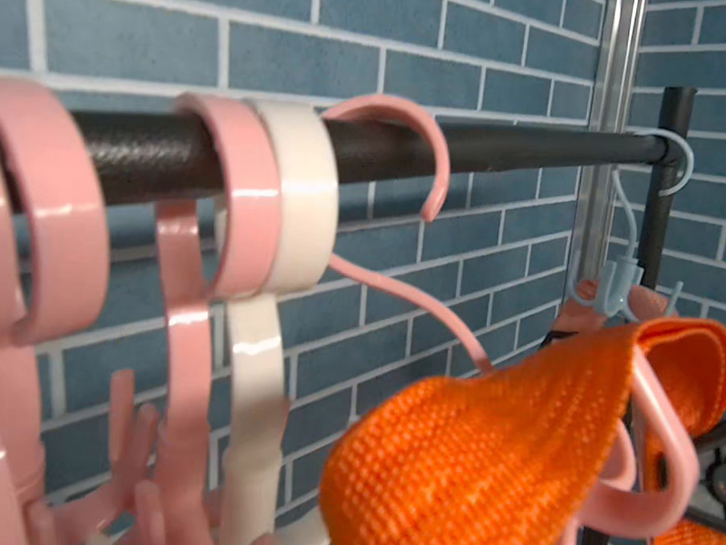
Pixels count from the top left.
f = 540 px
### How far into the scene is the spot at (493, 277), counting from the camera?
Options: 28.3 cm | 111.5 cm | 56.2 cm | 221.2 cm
56.2 cm

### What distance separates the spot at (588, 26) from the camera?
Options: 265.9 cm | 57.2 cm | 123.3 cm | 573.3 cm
57.2 cm

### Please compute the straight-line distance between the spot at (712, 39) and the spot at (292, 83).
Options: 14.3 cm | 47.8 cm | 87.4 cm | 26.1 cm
47.8 cm

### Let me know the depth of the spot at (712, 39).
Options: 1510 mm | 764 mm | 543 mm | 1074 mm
543 mm

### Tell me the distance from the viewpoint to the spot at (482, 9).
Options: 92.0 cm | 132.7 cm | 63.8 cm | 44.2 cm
44.2 cm

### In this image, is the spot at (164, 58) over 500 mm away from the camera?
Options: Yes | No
No

